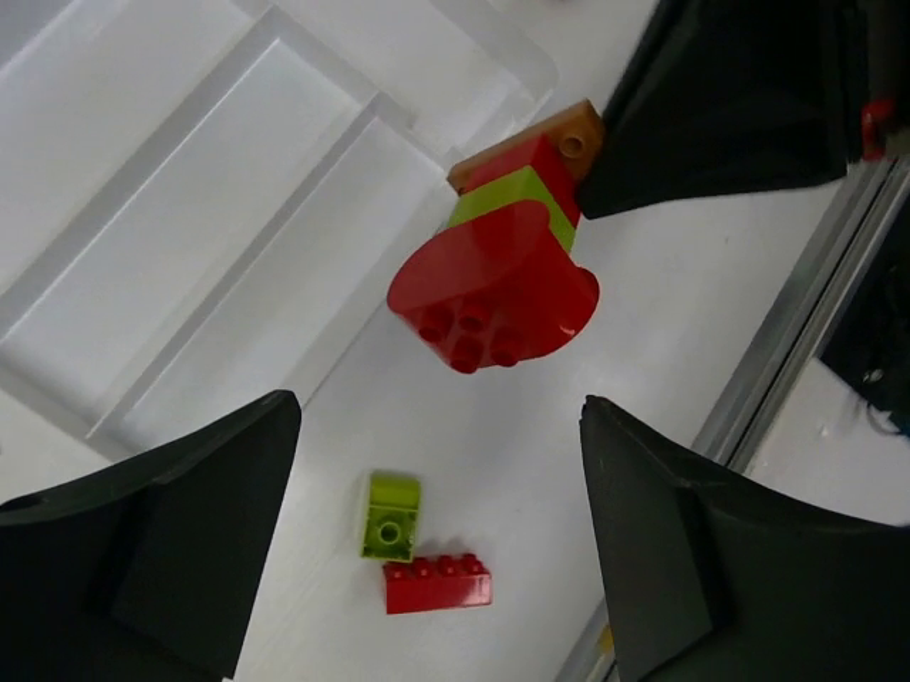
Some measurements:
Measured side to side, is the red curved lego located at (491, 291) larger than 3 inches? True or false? false
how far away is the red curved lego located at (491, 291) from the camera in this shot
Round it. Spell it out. six inches
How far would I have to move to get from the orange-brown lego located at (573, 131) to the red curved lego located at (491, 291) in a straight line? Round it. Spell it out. three inches
